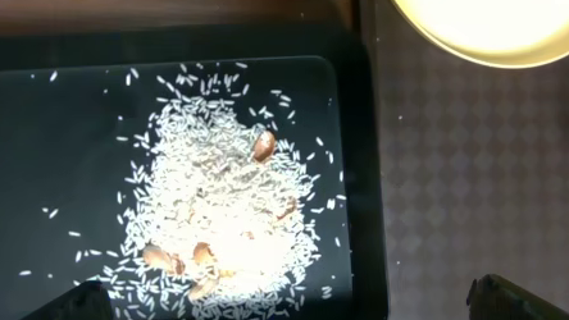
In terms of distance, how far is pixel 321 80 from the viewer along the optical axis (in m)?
0.267

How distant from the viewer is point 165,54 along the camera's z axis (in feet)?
0.815

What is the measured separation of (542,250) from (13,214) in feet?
1.120

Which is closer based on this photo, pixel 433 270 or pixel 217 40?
pixel 217 40

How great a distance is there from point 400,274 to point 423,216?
0.134 feet

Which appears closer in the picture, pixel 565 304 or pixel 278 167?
pixel 278 167

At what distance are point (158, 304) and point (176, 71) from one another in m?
0.143

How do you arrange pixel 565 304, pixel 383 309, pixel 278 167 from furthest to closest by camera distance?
pixel 565 304
pixel 278 167
pixel 383 309

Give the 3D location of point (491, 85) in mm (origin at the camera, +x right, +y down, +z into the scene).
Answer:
(141, -51, 281)

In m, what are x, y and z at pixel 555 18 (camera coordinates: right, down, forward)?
(0.186, -0.097, 0.280)

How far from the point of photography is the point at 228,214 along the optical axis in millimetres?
258

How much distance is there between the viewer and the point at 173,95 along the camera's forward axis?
0.256 metres

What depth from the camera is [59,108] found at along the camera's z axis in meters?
0.248

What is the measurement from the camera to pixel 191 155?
256 millimetres

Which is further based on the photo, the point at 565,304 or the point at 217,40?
the point at 565,304

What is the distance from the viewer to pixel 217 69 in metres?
0.259

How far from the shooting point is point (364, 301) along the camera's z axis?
0.260 metres

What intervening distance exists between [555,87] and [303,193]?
7.58 inches

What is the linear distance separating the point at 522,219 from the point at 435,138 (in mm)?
84

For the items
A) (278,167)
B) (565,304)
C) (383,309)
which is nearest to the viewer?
(383,309)

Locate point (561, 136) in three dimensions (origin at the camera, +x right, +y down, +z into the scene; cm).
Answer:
(19.4, -1.7, 28.7)

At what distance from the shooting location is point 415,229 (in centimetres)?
27.4
